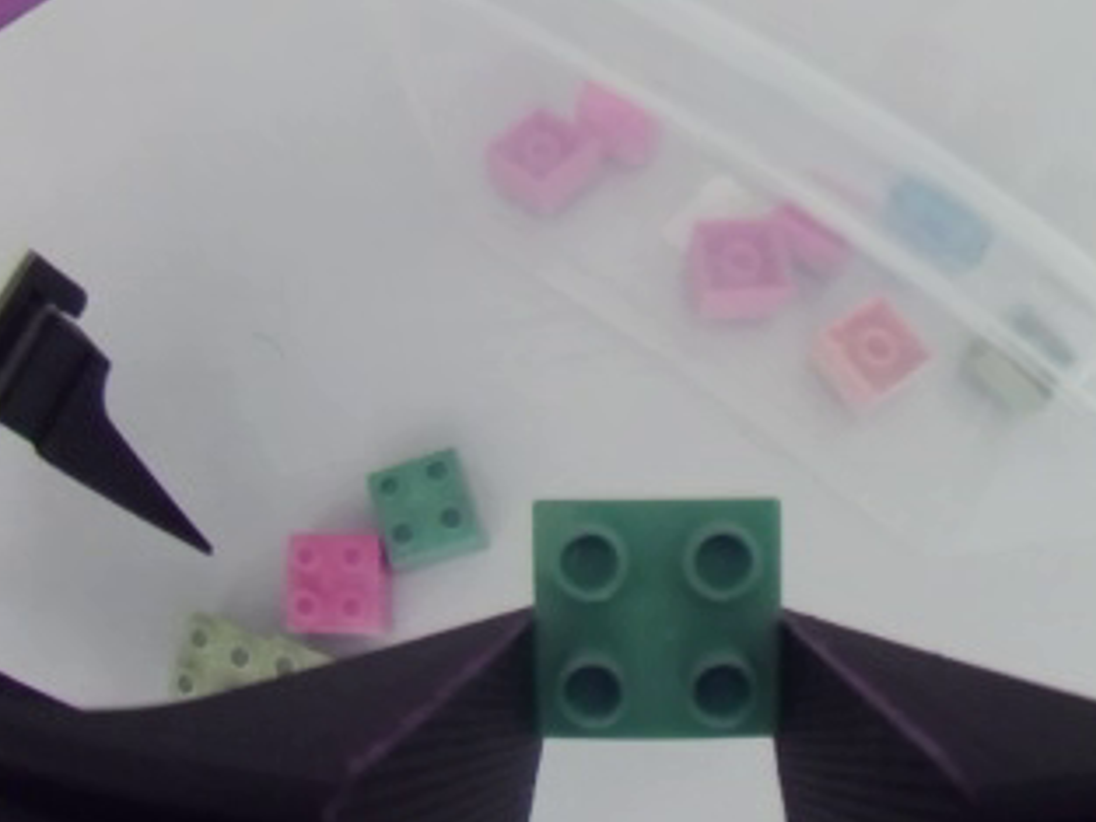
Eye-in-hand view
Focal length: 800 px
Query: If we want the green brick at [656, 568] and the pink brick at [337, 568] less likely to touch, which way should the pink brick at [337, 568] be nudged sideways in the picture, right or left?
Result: Left.
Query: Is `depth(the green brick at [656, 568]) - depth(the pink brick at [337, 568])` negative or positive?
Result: Negative.
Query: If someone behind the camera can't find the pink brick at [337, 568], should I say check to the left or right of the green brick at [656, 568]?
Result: Left.
